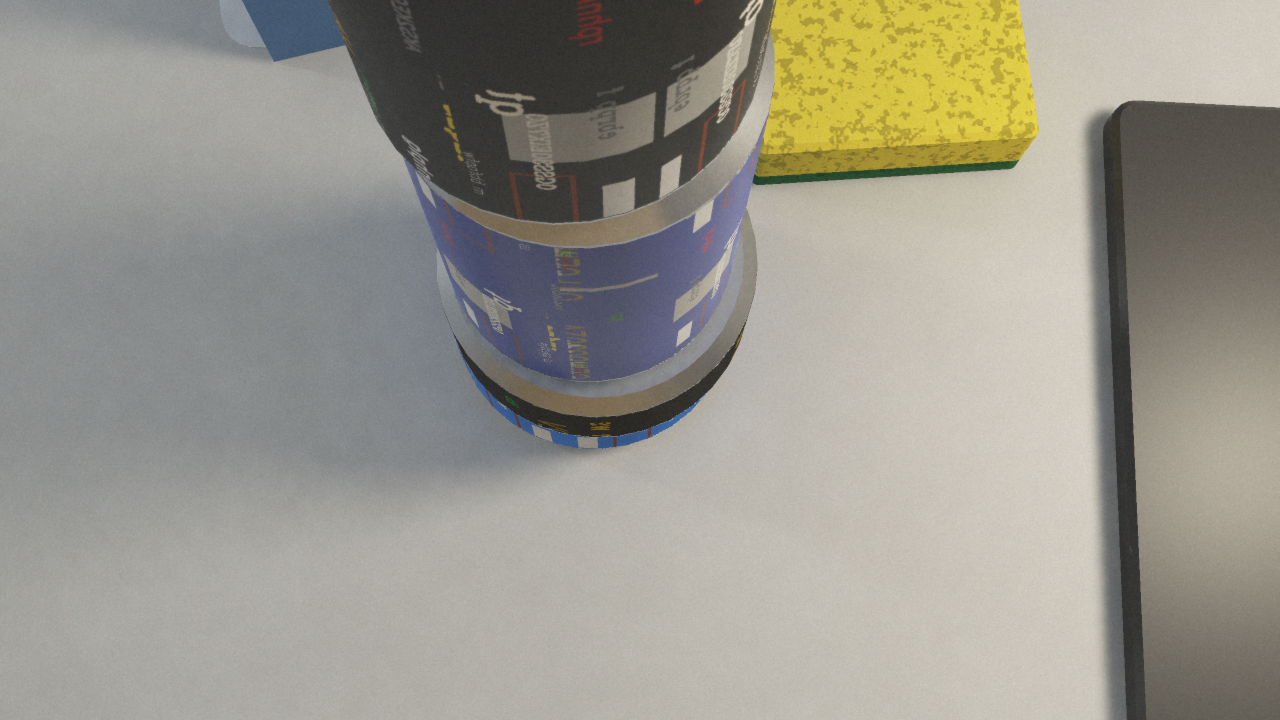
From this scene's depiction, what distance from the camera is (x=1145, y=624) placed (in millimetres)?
396

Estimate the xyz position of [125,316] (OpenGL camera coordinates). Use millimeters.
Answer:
(-160, 13, -428)

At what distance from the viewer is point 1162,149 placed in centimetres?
43.4

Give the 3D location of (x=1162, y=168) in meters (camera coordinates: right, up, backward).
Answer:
(0.164, 0.060, -0.432)

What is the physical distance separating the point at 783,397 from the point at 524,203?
20.5cm

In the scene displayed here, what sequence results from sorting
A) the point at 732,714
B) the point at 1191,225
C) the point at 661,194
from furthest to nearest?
the point at 1191,225, the point at 732,714, the point at 661,194

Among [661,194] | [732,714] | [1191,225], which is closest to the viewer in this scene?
[661,194]

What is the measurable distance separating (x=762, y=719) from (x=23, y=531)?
22.6cm

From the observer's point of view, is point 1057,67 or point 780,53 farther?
point 1057,67

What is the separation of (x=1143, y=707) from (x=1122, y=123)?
0.588 feet

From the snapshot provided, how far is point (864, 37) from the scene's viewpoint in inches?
16.74

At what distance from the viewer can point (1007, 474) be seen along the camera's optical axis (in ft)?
1.375

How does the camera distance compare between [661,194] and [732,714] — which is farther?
[732,714]

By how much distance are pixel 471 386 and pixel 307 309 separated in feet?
0.188

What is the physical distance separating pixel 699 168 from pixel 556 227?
28 millimetres

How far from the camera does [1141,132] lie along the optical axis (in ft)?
1.429

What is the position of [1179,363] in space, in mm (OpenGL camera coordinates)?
(163, -1, -416)

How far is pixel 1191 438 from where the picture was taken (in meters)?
0.410

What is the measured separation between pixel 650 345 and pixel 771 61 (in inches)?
3.48

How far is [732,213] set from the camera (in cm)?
27.8

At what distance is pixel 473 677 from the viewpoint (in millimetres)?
402

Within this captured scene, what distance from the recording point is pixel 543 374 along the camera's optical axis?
0.349 meters
